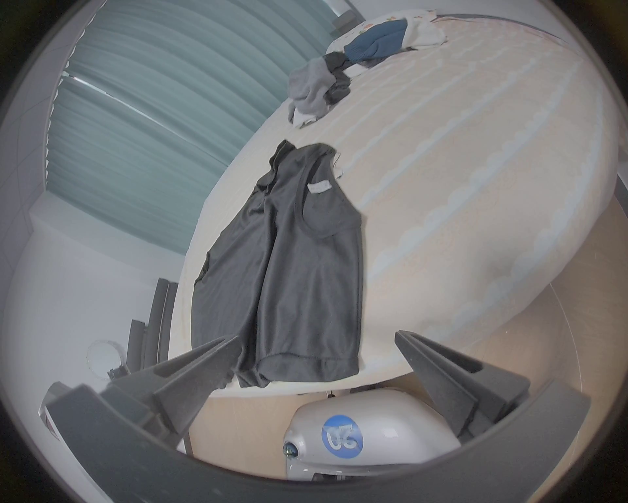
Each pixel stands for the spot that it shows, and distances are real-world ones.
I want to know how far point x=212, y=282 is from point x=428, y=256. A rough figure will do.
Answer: Roughly 0.46 meters.
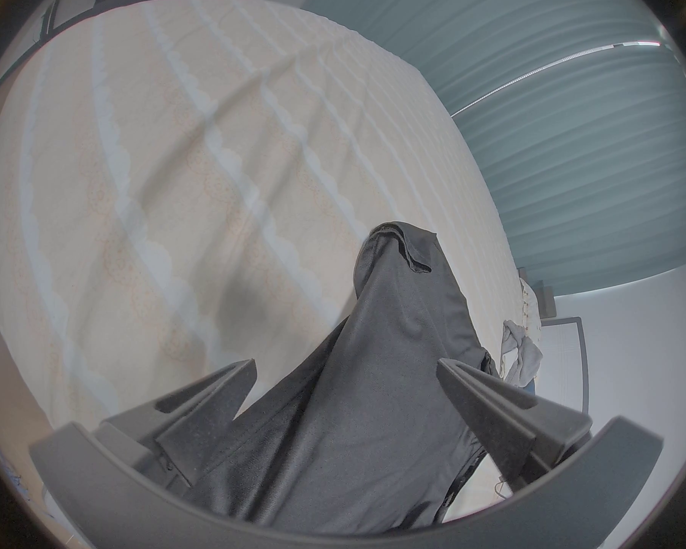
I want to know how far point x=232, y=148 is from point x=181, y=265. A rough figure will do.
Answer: Roughly 0.09 meters.
